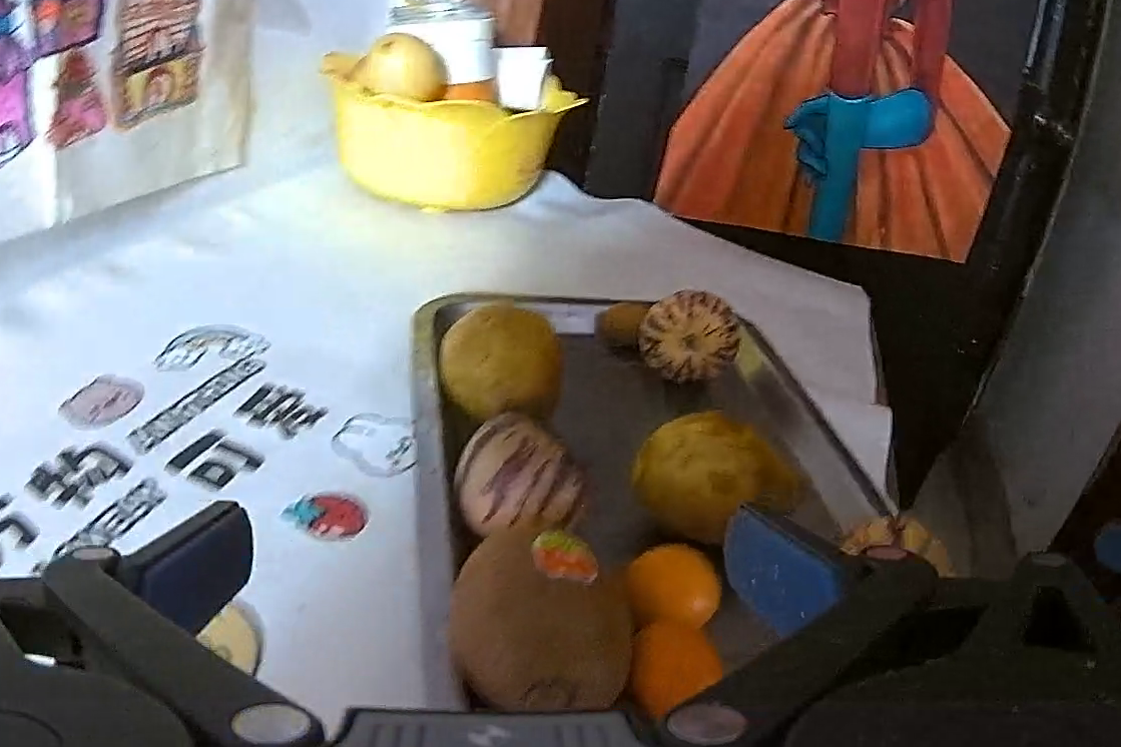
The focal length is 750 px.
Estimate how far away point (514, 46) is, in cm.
61.5
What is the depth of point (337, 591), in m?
0.241
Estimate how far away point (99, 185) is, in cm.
41.1
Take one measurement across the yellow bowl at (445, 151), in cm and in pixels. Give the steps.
Actual size ≈ 16.7 cm
Opposite edges: (335, 126), (548, 149)
Size in the image = √((548 - 335)² + (149 - 126)²) = 214 px
